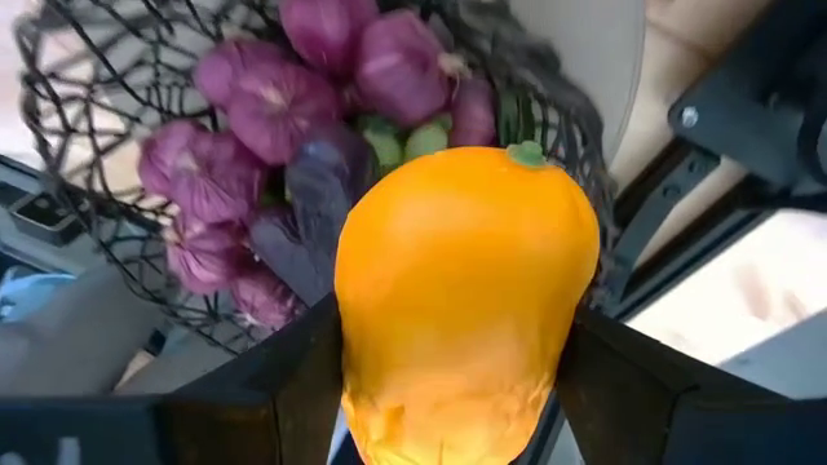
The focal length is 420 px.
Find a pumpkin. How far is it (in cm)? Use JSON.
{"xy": [469, 251], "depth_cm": 7.8}
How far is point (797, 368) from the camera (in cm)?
36.4
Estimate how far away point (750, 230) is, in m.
0.266
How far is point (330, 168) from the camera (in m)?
0.147
